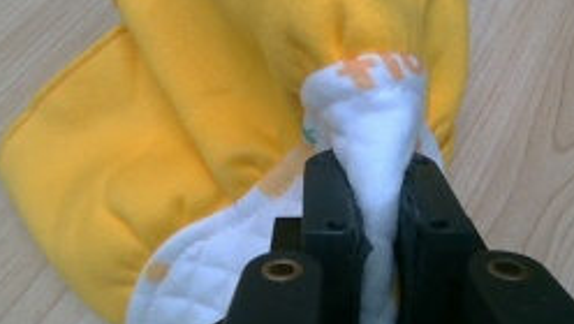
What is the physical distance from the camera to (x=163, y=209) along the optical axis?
0.168 meters

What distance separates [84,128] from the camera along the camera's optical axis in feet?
0.618

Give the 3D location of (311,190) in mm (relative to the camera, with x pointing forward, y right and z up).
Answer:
(90, 4, -5)

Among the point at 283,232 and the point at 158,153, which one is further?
the point at 158,153

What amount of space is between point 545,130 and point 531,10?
0.052 meters

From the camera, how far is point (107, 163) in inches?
7.11

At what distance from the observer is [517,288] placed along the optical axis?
0.066m

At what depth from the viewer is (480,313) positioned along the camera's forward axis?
6.6 centimetres

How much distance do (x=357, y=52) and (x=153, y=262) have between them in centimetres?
9.9

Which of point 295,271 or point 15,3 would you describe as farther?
point 15,3

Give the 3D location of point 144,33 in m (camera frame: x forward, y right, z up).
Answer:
(0.184, -0.051, 0.046)

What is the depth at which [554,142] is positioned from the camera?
0.182 metres

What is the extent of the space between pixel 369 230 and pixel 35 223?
5.15 inches

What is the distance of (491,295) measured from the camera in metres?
0.065

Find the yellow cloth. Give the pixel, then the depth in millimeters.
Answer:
[288,33], 104 millimeters

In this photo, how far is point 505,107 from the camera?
187 mm

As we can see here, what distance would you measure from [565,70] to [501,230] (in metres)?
0.071

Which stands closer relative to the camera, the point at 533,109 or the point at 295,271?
the point at 295,271
